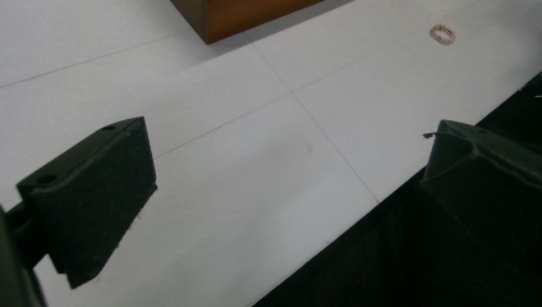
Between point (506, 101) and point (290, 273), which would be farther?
point (506, 101)

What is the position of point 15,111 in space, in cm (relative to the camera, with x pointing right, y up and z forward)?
(-16.0, 2.6, 17.3)

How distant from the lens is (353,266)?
195 millimetres

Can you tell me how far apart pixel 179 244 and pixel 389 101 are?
20.2 cm

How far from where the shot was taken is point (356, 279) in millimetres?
192

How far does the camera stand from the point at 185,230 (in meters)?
0.163

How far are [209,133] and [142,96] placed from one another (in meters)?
0.054

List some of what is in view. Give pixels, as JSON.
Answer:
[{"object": "ring", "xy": [441, 33]}]

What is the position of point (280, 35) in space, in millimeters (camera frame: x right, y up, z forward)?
(8, 107, 249)

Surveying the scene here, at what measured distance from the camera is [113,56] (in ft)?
0.670

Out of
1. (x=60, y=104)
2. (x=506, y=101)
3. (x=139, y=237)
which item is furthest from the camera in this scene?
(x=506, y=101)

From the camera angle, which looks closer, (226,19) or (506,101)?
(226,19)

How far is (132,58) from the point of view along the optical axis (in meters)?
0.207

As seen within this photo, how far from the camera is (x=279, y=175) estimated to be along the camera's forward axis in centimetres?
19.1

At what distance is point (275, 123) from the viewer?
208mm

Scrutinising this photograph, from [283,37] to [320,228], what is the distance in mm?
168

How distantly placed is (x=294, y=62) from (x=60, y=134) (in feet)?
0.587

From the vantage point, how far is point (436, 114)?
0.812 ft
